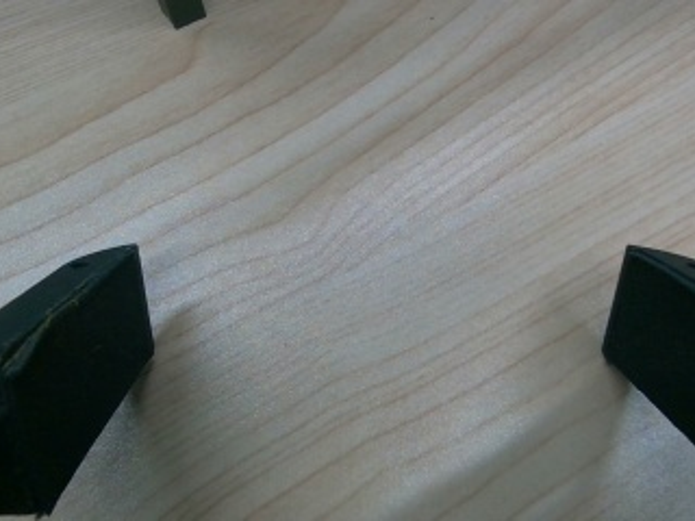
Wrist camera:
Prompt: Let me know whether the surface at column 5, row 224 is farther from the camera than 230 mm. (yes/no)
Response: No.

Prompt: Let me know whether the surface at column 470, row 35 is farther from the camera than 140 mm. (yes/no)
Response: Yes.

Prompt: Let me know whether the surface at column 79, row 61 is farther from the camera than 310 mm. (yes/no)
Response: No.

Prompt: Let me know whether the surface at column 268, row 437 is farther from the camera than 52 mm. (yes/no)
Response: Yes.

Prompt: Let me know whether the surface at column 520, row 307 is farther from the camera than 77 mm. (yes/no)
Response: Yes.

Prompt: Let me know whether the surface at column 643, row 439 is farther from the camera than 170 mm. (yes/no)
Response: No.

